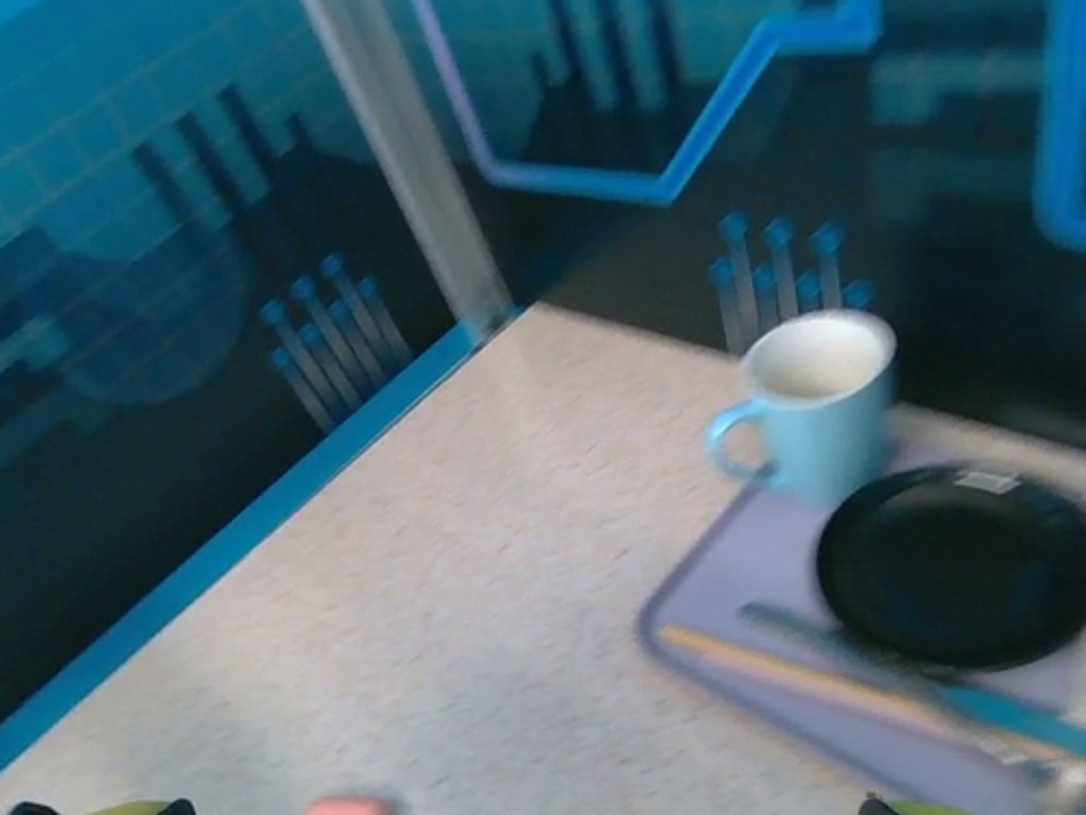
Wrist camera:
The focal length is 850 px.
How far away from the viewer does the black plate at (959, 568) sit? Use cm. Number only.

48.2

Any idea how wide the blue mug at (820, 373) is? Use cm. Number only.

8.9

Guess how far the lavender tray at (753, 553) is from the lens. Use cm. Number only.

55.4

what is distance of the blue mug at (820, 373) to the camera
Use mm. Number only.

531

